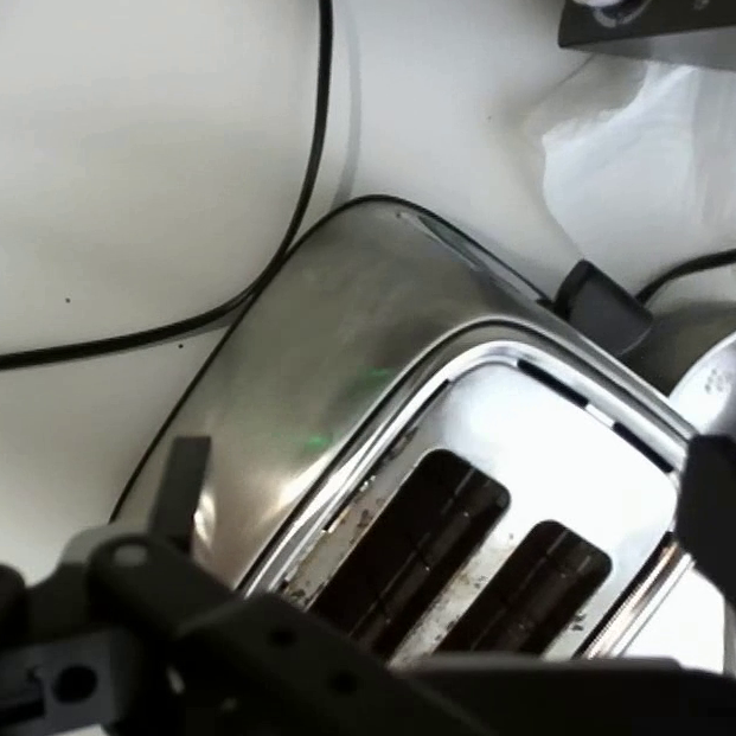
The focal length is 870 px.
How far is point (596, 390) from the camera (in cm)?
28.8
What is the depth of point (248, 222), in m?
0.437
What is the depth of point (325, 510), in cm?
28.3
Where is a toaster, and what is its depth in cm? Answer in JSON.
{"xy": [447, 459], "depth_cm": 30.6}
